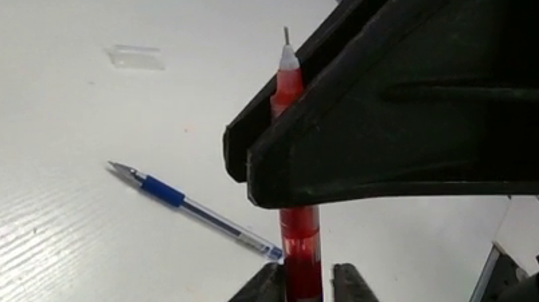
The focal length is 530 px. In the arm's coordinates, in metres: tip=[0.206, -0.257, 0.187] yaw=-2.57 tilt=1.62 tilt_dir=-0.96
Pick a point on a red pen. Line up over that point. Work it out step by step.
Red pen: pixel (301, 230)
Where the gripper would land: (307, 271)
Error right in the image ~ -0.015 m
Error up in the image ~ -0.007 m (as if seen from straight overhead; perspective puts the point's pixel above the landing spot)
Image right, in the arm's axes = (cos(yaw), sin(yaw)) = (cos(-2.57), sin(-2.57)) = (-0.841, -0.541)
Image up, in the arm's axes = (-sin(yaw), cos(yaw)) = (0.541, -0.841)
Move = error right * image right + error up * image up = -0.015 * (-0.841, -0.541) + (-0.007) * (0.541, -0.841) = (0.009, 0.014) m
Target = tip + move = (0.206, -0.257) + (0.009, 0.014) = (0.215, -0.243) m
Distance to move = sqrt(0.009**2 + 0.014**2) = 0.017 m
Lined up to begin with (within 0.02 m)? 0.017 < 0.02, so yes
